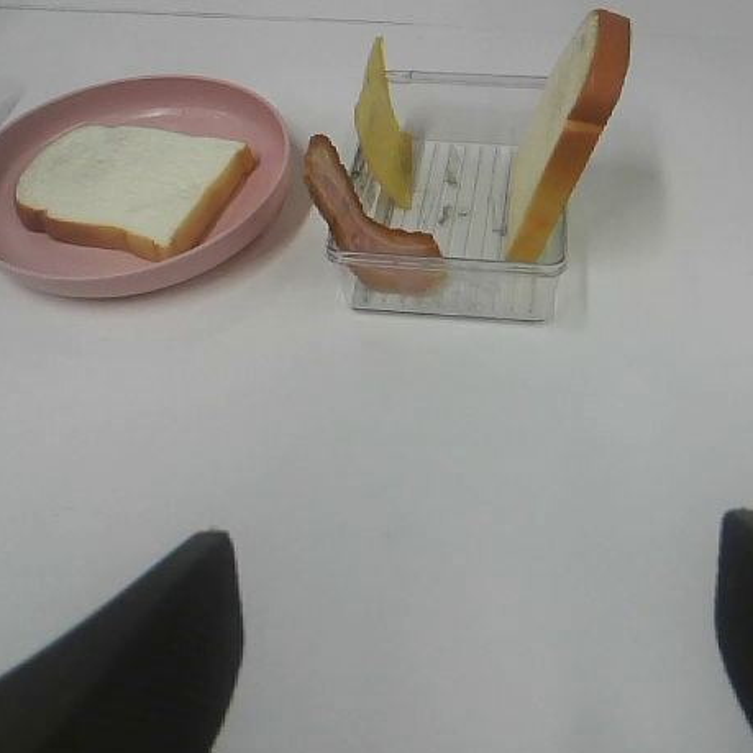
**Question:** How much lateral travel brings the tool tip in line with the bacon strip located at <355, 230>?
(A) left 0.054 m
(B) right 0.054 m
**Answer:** A

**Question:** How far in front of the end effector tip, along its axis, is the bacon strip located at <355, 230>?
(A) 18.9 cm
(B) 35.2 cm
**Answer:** B

